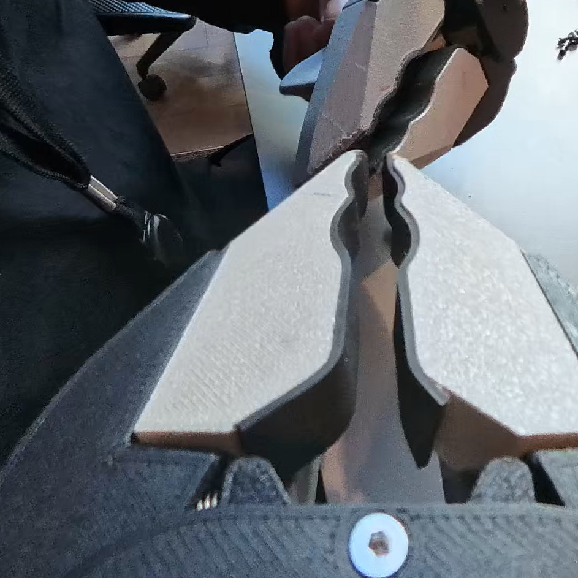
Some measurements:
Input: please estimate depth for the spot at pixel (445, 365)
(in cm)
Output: Roughly 7.3 centimeters.
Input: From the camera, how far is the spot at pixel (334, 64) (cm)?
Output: 14.4 centimeters from the camera.
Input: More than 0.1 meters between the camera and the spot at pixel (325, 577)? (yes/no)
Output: no
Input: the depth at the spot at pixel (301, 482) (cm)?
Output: The depth is 20.6 centimeters.
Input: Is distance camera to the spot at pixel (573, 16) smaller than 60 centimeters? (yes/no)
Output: yes
